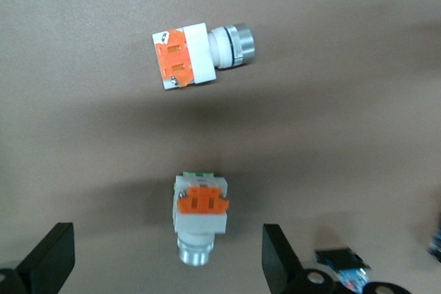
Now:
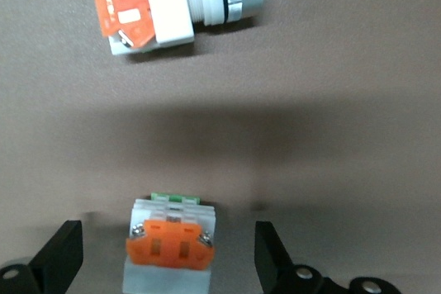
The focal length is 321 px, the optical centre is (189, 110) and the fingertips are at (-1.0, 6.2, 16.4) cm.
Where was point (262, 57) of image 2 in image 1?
[251, 83]
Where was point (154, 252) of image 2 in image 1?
[193, 205]
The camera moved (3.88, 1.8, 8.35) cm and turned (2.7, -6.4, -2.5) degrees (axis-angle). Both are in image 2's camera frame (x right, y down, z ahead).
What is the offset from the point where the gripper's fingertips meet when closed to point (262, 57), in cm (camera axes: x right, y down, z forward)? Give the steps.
In image 1: (251, 83)
Lens distortion: small
Without the rotation = (251, 83) rotated by (-2.7, 6.4, 2.5) degrees = (290, 101)
Parallax in y = 101 - 57 = 44 px
Pixels from centre = 101 - 110 = -9 px
Depth = (focal length * move down - pixels from centre * move ahead) / parallax = (321 * 1.8 - (-9) * 8.35) / 44 = (577.8 - (-75.15)) / 44 = 652.95 / 44 = 14.8 cm
Right of the camera = (x - centre x) * depth / focal length = (262 - 189) * 14.8 / 321 = 3.4 cm
Down from the camera = (y - centre y) * depth / focal length = (57 - 110) * 14.8 / 321 = -2.4 cm
From the fingertips = (right, down, depth) - fingertips = (3.4, -2.4, 14.8) - (-1.0, 6.2, 16.4) = (4.4, -8.6, -1.6) cm
Between the fingers? no
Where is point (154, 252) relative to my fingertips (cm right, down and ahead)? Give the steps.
In image 1: (193, 205)
Lens distortion: small
Without the rotation = (193, 205) rotated by (-2.7, 6.4, 2.5) degrees = (225, 223)
Parallax in x = 225 - 154 = 71 px
Pixels from centre = 225 - 189 = 36 px
Depth = (focal length * move right - pixels from centre * move ahead) / parallax = (321 * 3.88 - 36 * 8.35) / 71 = (1245.48 - 300.6) / 71 = 944.88 / 71 = 13.3 cm
Right of the camera = (x - centre x) * depth / focal length = (154 - 189) * 13.3 / 321 = -1.5 cm
Down from the camera = (y - centre y) * depth / focal length = (252 - 110) * 13.3 / 321 = 5.9 cm
From the fingertips = (right, down, depth) - fingertips = (-1.5, 5.9, 13.3) - (-1.0, 6.2, 16.4) = (-0.5, -0.3, -3.1) cm
Between the fingers? maybe
